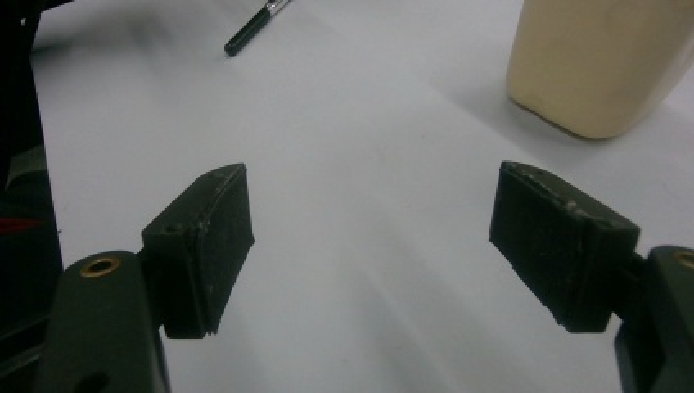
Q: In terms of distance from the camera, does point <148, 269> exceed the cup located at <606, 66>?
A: no
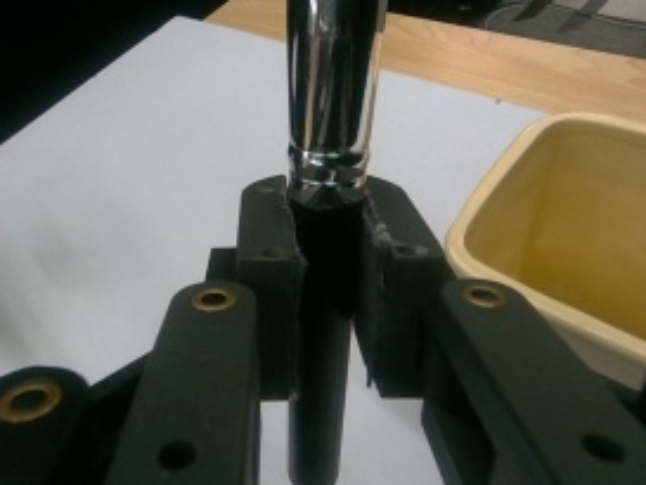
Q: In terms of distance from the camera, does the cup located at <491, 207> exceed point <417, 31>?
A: no
